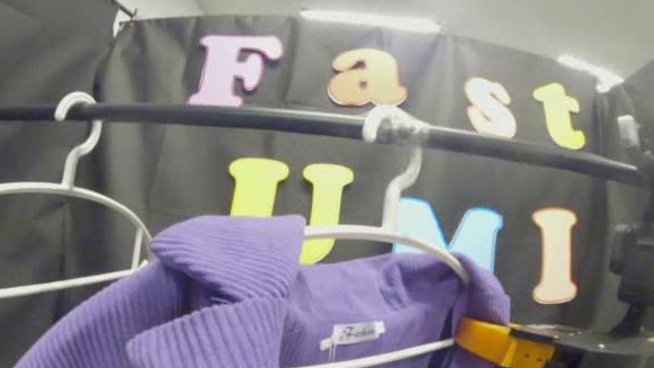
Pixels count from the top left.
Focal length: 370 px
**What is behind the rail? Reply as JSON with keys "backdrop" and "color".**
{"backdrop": "sheet with letters on it", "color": "black"}

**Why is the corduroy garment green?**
It's purple, not green.

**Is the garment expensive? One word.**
Unknown

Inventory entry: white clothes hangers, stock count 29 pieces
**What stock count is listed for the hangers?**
The listed stock count is 29 pieces.

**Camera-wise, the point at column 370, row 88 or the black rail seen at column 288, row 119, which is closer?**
the black rail seen at column 288, row 119

